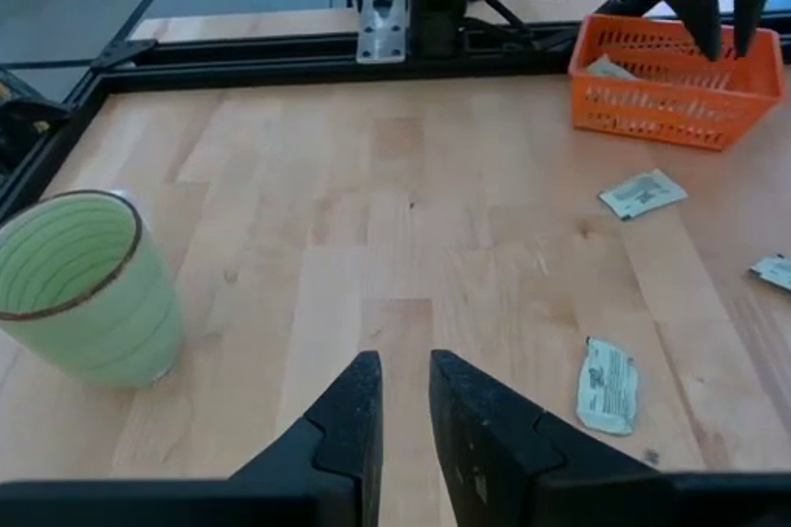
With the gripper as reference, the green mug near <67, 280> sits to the left.
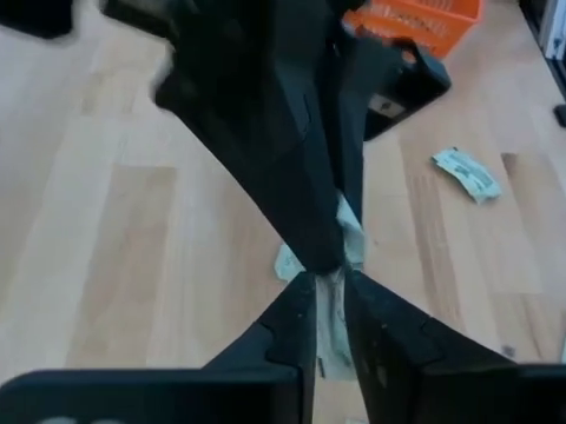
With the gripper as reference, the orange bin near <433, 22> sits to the right.
